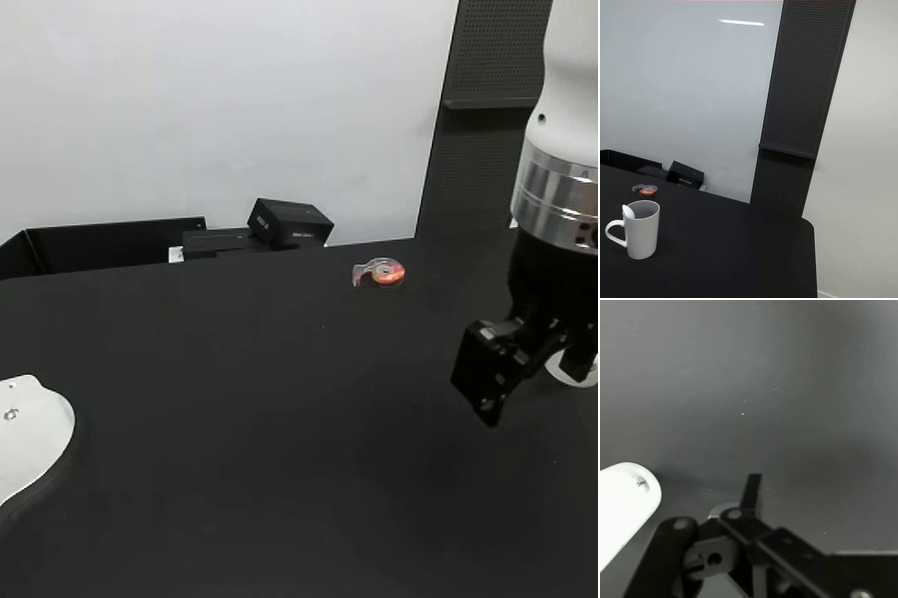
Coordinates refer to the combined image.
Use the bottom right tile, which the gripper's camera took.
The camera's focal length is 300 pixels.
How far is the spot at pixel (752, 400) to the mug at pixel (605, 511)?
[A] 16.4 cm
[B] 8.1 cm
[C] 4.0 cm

A

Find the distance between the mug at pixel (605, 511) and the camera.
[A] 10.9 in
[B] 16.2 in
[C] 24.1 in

A

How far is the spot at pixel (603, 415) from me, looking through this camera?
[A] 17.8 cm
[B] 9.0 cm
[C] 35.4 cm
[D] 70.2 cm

C

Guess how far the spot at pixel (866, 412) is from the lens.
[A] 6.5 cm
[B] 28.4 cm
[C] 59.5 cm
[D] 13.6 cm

B

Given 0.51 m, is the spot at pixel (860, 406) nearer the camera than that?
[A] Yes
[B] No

A

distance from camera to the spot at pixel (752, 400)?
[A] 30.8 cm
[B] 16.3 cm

A

